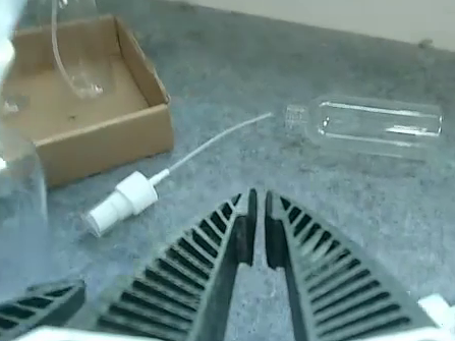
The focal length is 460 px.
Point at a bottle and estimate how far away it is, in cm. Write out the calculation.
Position in the image: (374, 126)
Opposite edges: (285, 116), (440, 134)
Size in the image = sqrt((440 - 285)^2 + (134 - 116)^2) = 156 px
True size ≈ 12.4 cm
Depth = focal length * true size / size in the image = 460 * 12.4 / 156 = 36.6 cm
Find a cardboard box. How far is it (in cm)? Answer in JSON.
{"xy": [83, 137], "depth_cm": 29.0}
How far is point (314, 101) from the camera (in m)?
0.390
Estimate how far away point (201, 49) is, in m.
0.448
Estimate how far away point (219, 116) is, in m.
0.370
